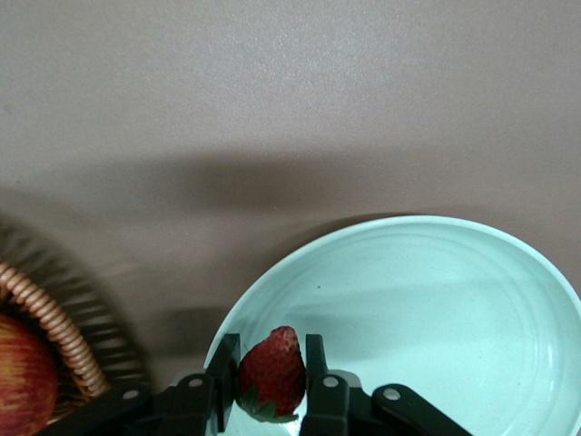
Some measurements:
- Determine whether the small red strawberry is positioned at a distance of less than 0.2 meters from the camera. Write 1 for yes and 0 for no.
= 1
- From the basket at (50,313), how far is pixel (63,357), in metres? Leave out the unit.
= 0.030
- Is it more than 0.07 meters from the camera to the red-yellow apple? Write 1 for yes and 0 for no.
= 1
- Give a pixel on a pale mint-green plate, and its distance along the optical axis in metres.
= (436,301), 0.184 meters
- Pixel (421,411) is how far from the camera, in metres? Leave out the unit.
= 0.100
